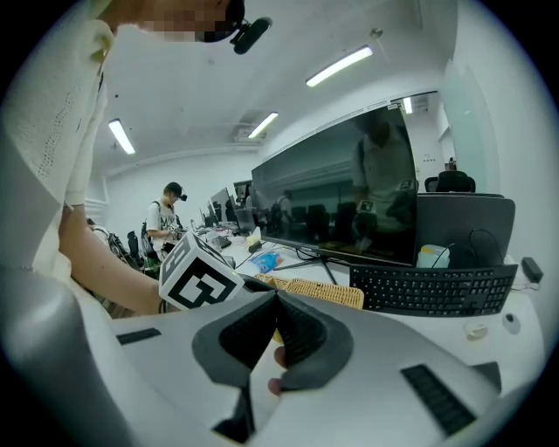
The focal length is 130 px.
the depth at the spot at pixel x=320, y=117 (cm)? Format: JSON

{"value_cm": 232.0}

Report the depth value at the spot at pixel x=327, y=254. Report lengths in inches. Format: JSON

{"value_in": 15.3}

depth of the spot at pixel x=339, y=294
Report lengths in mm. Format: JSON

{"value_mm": 238}

